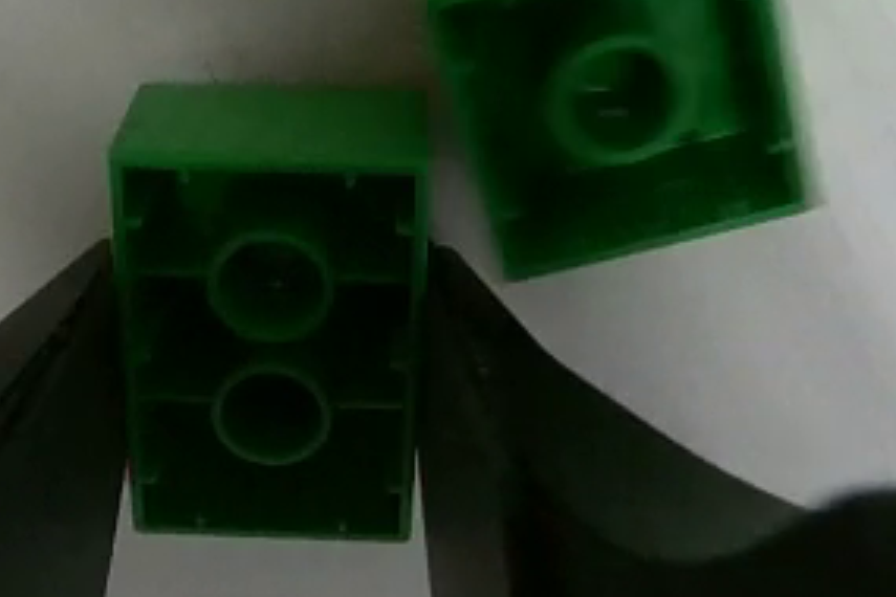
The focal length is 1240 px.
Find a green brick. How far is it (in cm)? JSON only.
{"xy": [268, 202], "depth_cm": 12.8}
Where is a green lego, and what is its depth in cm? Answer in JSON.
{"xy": [602, 20], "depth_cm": 11.6}
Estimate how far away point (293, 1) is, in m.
0.137
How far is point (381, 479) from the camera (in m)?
0.138
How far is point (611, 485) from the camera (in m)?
0.078
